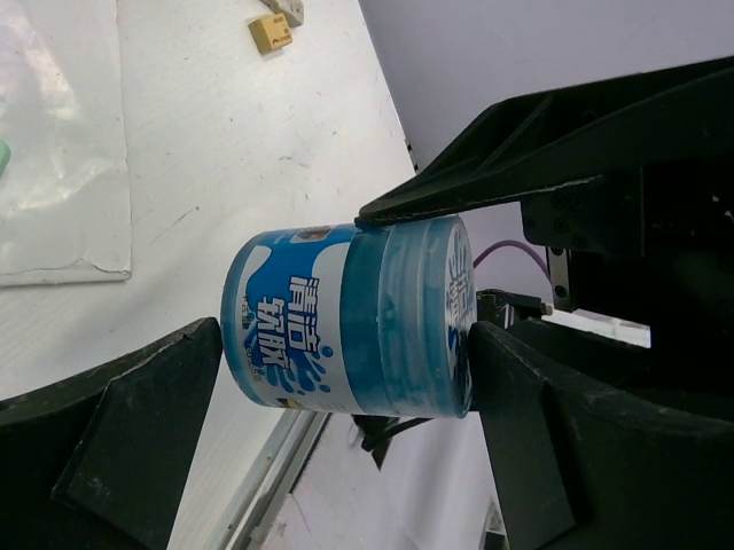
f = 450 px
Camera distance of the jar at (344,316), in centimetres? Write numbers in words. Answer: thirteen centimetres
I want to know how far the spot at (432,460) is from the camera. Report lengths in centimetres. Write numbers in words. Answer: fifty-eight centimetres
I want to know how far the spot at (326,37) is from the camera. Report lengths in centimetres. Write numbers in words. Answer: forty-two centimetres
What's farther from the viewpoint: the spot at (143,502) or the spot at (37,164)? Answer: the spot at (37,164)
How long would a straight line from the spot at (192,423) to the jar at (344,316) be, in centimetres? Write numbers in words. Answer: five centimetres
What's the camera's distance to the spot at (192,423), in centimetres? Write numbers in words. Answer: thirteen centimetres
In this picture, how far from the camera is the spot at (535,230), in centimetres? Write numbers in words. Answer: nineteen centimetres
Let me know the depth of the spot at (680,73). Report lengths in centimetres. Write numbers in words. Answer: twelve centimetres
